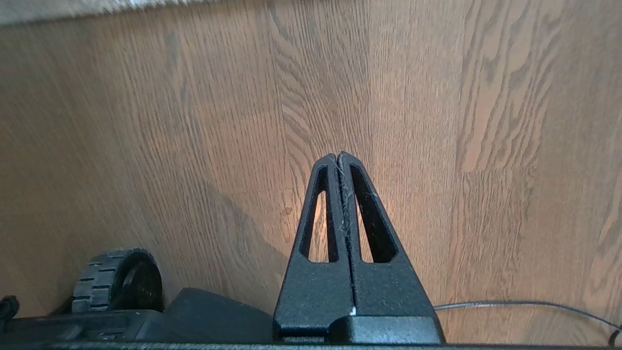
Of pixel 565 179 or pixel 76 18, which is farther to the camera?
pixel 565 179

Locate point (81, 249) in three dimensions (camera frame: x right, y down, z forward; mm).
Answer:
(-400, 125, 540)

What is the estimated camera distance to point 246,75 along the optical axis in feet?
1.403

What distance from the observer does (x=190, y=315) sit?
1.527 feet

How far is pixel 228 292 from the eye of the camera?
568 mm

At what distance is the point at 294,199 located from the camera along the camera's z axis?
49.6cm

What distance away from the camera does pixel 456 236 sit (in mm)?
510

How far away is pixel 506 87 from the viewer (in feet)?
1.399

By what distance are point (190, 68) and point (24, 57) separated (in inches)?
8.83

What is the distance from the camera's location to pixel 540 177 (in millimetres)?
476

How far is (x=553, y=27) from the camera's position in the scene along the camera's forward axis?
399 mm

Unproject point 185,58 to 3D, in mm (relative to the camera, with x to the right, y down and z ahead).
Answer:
(-171, -162, 421)

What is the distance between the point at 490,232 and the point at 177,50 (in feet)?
1.795

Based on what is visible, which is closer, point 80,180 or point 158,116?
point 158,116

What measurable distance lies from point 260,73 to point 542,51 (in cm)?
37.7

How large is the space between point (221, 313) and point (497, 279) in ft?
1.544

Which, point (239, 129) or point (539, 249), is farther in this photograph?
point (539, 249)
